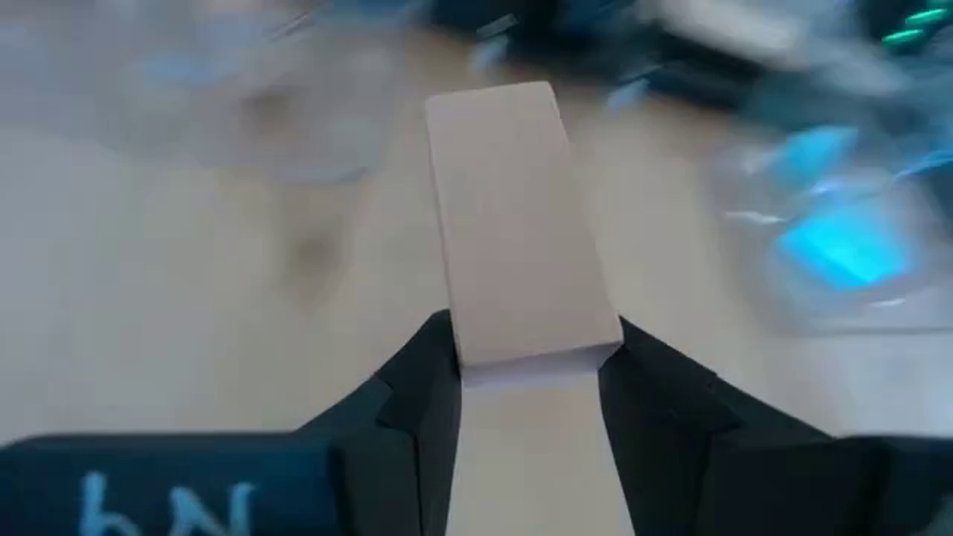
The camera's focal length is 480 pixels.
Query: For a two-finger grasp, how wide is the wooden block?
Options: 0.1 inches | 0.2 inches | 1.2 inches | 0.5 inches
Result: 1.2 inches
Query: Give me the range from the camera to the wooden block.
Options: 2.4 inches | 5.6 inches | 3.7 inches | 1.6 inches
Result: 3.7 inches
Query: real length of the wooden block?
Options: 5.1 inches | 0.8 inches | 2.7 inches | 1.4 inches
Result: 2.7 inches
